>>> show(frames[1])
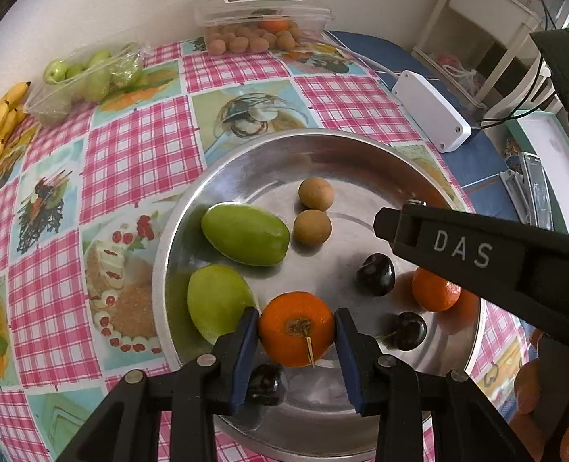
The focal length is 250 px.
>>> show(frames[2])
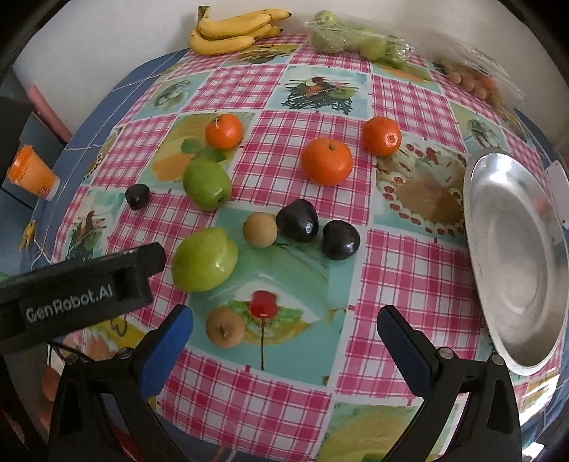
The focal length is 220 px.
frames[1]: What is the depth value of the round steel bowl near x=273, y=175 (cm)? ~18.3 centimetres.
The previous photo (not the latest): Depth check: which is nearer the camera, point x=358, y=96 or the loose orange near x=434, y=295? The loose orange near x=434, y=295.
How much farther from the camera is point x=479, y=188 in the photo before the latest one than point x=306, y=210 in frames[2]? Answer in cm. 9.2 centimetres.
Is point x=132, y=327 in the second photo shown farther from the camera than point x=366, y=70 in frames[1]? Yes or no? No.
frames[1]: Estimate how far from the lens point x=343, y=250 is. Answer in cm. ~17.7 centimetres.
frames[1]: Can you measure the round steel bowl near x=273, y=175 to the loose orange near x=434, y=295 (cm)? ~14.6 centimetres.
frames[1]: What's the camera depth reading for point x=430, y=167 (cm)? ~22.8 centimetres.
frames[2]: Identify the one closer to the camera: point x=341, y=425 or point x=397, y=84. Point x=341, y=425.
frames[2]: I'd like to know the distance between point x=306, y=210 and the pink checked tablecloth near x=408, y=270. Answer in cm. ~8.7 centimetres.
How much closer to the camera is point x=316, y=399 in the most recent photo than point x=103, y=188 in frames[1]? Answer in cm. 5.7 centimetres.
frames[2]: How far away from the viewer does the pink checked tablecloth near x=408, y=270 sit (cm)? ~14.1 centimetres.
